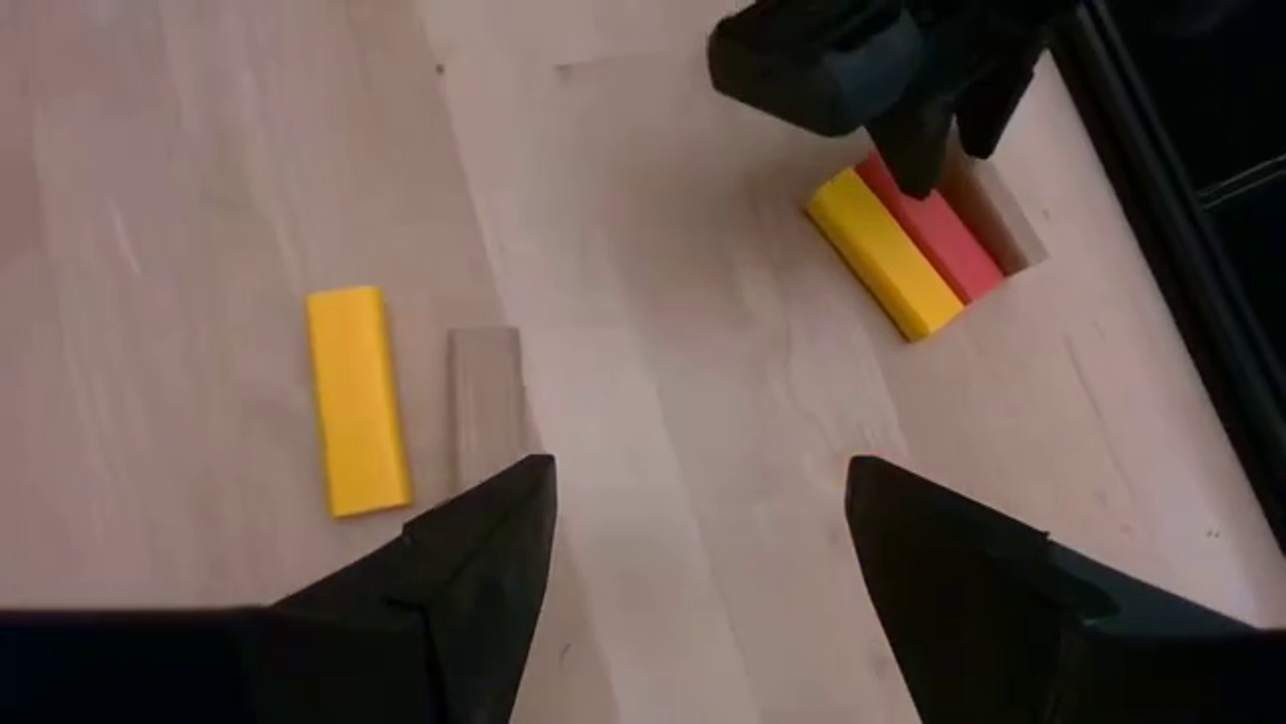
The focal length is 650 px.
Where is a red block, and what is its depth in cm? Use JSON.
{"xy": [945, 240], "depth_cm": 26.9}
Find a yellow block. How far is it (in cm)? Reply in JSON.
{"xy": [368, 479], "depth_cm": 20.7}
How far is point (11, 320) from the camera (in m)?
0.208
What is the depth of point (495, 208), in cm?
24.9
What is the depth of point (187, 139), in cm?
23.2
